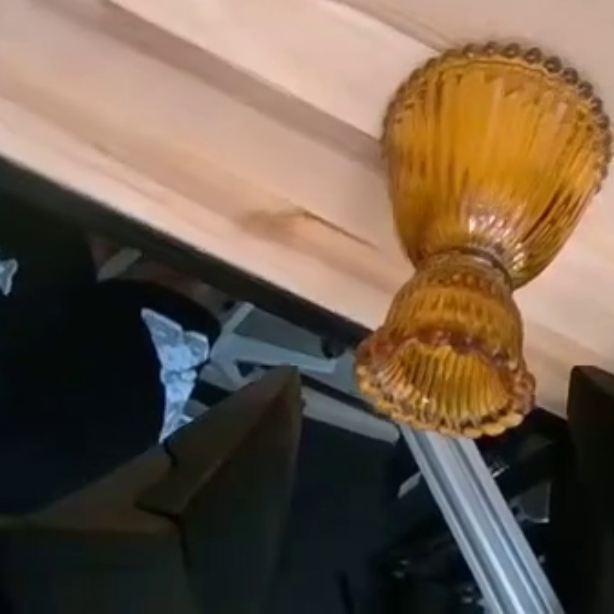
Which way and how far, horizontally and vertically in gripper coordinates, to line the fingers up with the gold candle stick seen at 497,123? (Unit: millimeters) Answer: right: 18 millimeters / up: 41 millimeters
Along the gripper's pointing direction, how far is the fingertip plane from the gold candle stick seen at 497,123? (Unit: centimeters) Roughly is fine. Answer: ~7 centimeters
